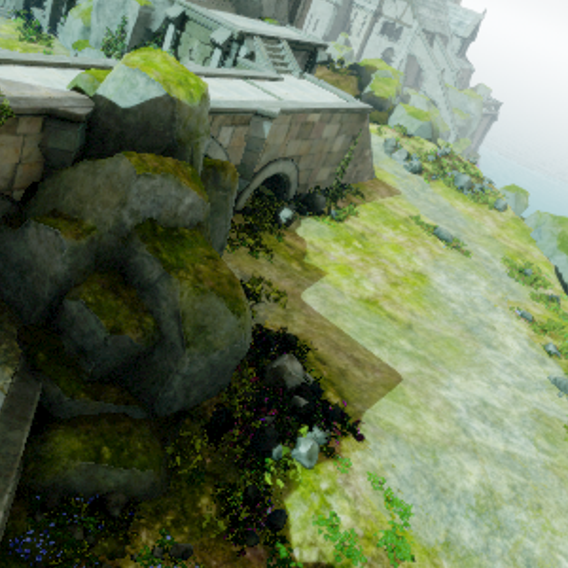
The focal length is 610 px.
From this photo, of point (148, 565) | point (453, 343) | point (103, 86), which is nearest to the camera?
point (148, 565)

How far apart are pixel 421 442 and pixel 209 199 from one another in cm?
925

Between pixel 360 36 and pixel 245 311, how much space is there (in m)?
64.4

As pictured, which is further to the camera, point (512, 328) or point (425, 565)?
point (512, 328)

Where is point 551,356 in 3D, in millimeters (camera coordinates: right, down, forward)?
(10600, 2784, 25723)

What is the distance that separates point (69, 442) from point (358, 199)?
23.0 m

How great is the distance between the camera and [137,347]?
562 inches

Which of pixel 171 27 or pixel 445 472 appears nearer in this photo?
pixel 445 472

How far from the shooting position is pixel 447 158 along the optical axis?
43.2 meters

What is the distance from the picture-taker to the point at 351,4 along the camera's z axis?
232ft

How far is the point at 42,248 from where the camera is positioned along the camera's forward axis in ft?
49.1

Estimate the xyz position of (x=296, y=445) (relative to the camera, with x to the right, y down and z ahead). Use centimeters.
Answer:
(22, 396, 1553)

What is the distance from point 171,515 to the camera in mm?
14096

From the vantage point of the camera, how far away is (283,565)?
45.6ft

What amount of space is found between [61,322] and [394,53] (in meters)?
64.7

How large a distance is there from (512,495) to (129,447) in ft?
34.7

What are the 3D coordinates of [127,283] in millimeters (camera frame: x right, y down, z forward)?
(-4016, -74, 15093)

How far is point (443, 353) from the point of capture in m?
22.6

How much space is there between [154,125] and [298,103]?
10.8 meters

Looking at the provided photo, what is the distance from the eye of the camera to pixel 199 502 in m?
14.4

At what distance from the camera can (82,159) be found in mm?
17212

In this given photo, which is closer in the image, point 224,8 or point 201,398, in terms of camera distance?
point 201,398

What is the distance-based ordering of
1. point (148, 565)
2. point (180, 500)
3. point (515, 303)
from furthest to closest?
1. point (515, 303)
2. point (180, 500)
3. point (148, 565)
